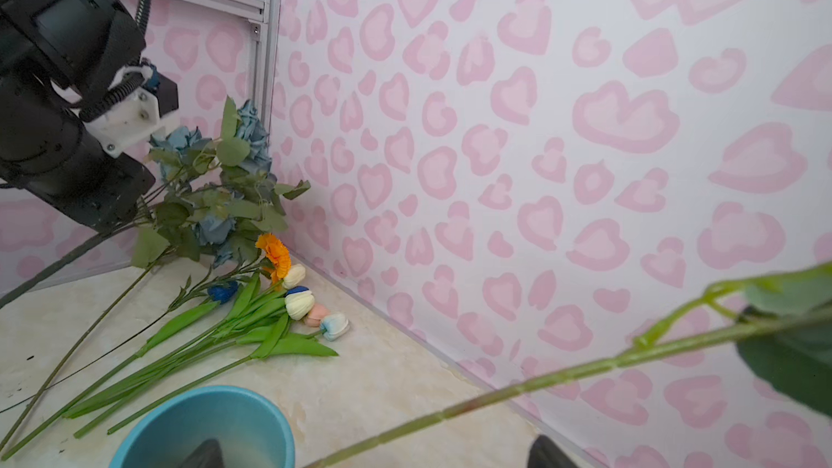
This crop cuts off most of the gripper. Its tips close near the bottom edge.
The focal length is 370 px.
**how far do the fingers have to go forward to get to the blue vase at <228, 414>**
About 6.9 cm

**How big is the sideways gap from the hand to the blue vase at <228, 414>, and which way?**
7.1 cm left

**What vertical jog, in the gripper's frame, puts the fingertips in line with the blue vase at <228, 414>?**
6.5 cm down

